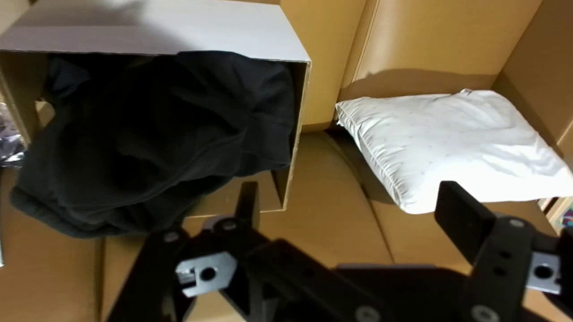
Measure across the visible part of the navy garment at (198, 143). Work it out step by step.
Actual span ≈ 36.4 cm
Edge pixels: (30, 146), (289, 142)
Apparent span = √((289 - 30)² + (146 - 142)²) = 259 px
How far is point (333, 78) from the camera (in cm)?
85.7
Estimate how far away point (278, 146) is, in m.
0.526
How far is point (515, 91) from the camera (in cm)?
97.4
